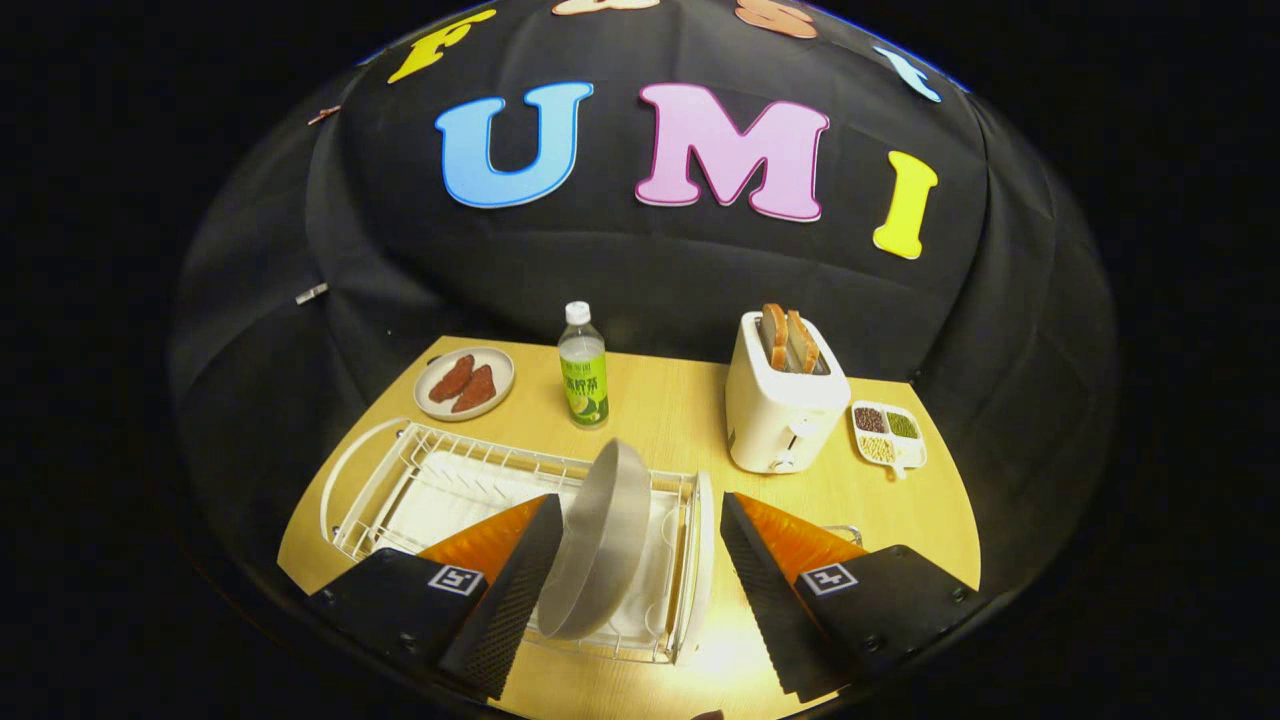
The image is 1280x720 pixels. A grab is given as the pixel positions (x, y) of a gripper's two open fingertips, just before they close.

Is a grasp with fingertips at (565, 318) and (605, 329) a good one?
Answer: Yes

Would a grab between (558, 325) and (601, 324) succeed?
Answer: Yes

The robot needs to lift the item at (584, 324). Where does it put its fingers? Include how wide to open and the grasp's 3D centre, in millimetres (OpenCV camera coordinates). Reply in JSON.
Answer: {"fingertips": [[554, 330], [603, 328]], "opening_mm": 57, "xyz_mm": [-80, -58, 369]}

